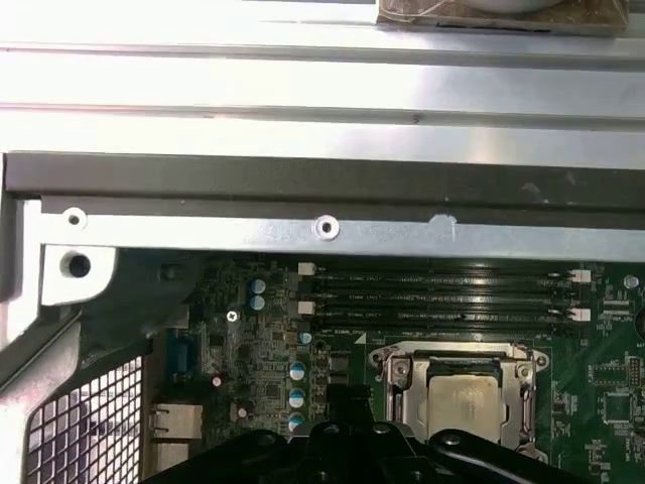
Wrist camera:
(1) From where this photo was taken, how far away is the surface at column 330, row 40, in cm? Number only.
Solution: 25.6
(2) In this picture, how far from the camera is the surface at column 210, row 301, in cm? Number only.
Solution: 22.6
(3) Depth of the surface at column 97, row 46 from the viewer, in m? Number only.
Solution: 0.252
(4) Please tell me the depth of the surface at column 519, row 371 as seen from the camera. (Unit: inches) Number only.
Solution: 8.6
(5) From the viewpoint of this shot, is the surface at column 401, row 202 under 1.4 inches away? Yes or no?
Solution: No
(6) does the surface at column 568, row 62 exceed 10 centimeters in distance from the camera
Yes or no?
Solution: Yes
